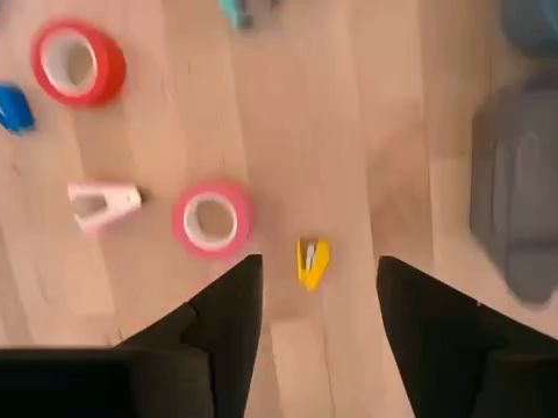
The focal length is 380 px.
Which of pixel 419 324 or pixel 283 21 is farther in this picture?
pixel 283 21

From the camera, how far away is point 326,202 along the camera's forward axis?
30.4 cm

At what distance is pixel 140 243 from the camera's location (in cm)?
33.3

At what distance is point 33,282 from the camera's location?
0.36 m

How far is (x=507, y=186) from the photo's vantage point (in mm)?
249

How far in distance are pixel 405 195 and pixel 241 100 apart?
149 mm

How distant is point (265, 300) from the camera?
32.8 cm

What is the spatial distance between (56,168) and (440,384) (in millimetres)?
348

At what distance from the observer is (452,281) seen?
11.92 inches

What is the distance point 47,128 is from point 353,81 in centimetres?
25.8

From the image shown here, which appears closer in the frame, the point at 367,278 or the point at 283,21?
the point at 283,21

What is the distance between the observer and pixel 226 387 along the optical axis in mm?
68

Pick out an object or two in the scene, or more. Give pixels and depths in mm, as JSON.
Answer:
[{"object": "pink tape", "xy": [212, 218], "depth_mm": 320}, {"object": "yellow stapler", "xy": [313, 261], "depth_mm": 308}]

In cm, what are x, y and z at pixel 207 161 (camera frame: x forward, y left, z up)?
(31.0, 5.8, 3.8)

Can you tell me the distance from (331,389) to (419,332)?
0.29 m

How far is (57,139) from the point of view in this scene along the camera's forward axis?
32.4 cm

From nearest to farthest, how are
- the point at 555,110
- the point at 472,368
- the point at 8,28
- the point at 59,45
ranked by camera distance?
the point at 472,368, the point at 555,110, the point at 59,45, the point at 8,28

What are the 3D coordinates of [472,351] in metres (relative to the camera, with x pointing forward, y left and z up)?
(0.061, -0.032, -0.023)
